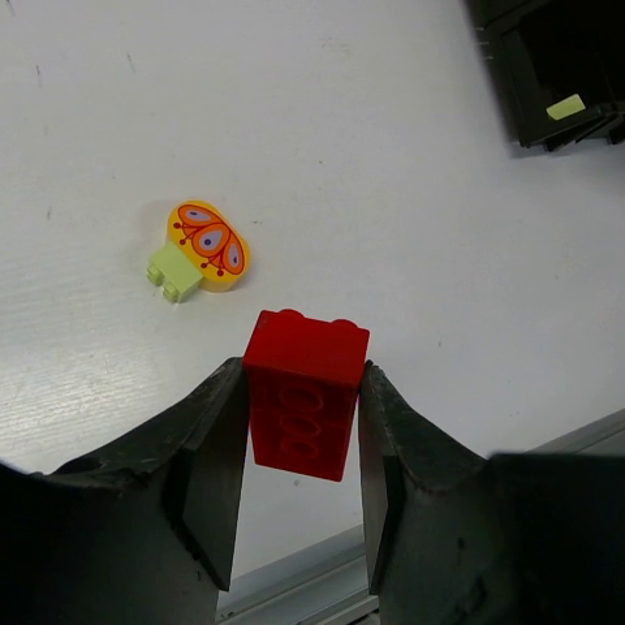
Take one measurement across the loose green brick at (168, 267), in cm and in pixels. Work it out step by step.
True size: about 3.6 cm
Edge pixels: (154, 252), (192, 294)
Size in pixels = sqrt((192 - 154)^2 + (294 - 252)^2) = 57 px
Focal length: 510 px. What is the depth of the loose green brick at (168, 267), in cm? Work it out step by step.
Depth = focal length * true size / size in pixels = 510 * 3.6 / 57 = 32.2 cm
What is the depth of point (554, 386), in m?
0.457
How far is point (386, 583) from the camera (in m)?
0.077
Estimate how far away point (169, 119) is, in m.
0.383
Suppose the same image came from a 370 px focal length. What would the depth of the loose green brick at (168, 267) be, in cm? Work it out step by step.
Depth = focal length * true size / size in pixels = 370 * 3.6 / 57 = 23.4 cm
